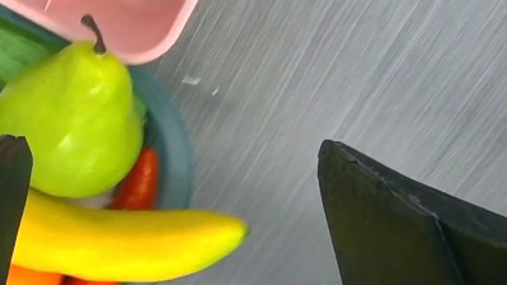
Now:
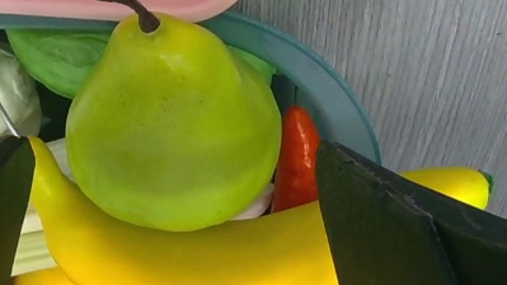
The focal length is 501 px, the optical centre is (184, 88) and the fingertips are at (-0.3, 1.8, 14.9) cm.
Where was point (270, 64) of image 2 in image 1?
[147, 114]
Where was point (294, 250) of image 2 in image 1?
[119, 234]
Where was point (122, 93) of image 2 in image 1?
[61, 84]
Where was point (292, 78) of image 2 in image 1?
[158, 130]
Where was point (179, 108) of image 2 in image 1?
[90, 109]
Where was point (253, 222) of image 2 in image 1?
[94, 210]
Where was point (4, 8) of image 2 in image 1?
out of view
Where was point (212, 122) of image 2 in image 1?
[102, 132]
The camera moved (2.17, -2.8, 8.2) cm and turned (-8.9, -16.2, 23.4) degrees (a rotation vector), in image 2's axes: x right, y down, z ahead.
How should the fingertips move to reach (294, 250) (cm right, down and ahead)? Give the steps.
Same point in image 1: (119, 234)
Lens distortion: small
Corrected for the turn = (119, 234) rotated by (8.9, 16.2, -23.4) degrees = (305, 141)
Parallax in y = 141 − 250 = -109 px
Pixels from centre = 141 − 88 = 53 px
Depth = (focal length × move down − pixels from centre × move ahead) / parallax = (501 × (-2.8) − 53 × 8.2) / (-109) = (-1402.8 − 434.6) / (-109) = -1837.4 / (-109) = 16.9 cm
Right of the camera = (x − centre x) × depth / focal length = (294 − 184) × 16.9 / 501 = 3.7 cm
Down from the camera = (y − centre y) × depth / focal length = (250 − 88) × 16.9 / 501 = 5.5 cm
Offset = (right, down, depth) − fingertips = (3.7, 5.5, 16.9) − (-0.3, 1.8, 14.9) = (4.0, 3.7, 2.0) cm
Would closing now pinch that exact spot? no
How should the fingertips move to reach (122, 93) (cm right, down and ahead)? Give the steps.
Same point in image 1: (61, 84)
Lens distortion: small
Corrected for the turn = (61, 84) rotated by (8.9, 16.2, -23.4) degrees = (194, 28)
Parallax in x = 194 − 122 = 72 px
Pixels from centre = 194 − 184 = 10 px
Depth = (focal length × move right − pixels from centre × move ahead) / parallax = (501 × 2.17 − 10 × 8.2) / 72 = (1087.17 − 82) / 72 = 1005.17 / 72 = 14.0 cm
Right of the camera = (x − centre x) × depth / focal length = (122 − 184) × 14.0 / 501 = -1.7 cm
Down from the camera = (y − centre y) × depth / focal length = (93 − 88) × 14.0 / 501 = 0.1 cm
Offset = (right, down, depth) − fingertips = (-1.7, 0.1, 14.0) − (-0.3, 1.8, 14.9) = (-1.4, -1.7, -0.9) cm
Would closing now pinch that exact spot? maybe
